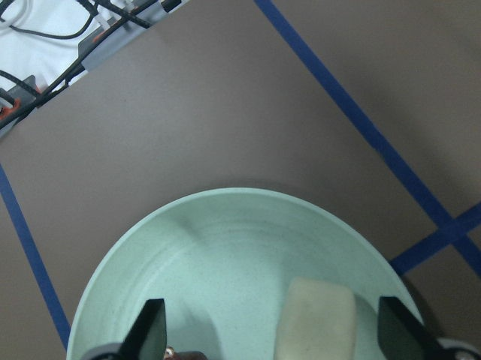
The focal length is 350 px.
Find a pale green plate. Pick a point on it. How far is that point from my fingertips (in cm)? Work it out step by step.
Where the fingertips would meet: pixel (269, 305), depth ≈ 16.0 cm
Pale green plate: pixel (221, 253), depth ≈ 21.8 cm
Ahead = object depth - fingertip depth = 21.8 - 16.0 = 5.8 cm
Right of the fingertips ≈ -2.6 cm
Down from the fingertips ≈ -1.2 cm
Straight-line distance = sqrt(ahead^2 + right^2 + down^2) = sqrt(5.8^2 + (-2.6)^2 + (-1.2)^2) = 6.5 cm
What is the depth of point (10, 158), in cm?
27.2
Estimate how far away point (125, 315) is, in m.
0.22
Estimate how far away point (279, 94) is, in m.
0.24
